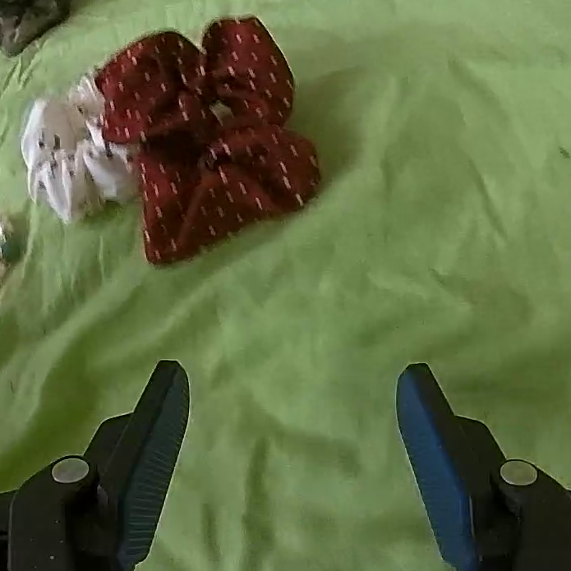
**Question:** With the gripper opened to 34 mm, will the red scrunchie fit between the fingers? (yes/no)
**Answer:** no

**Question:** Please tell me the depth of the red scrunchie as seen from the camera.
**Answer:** about 177 mm

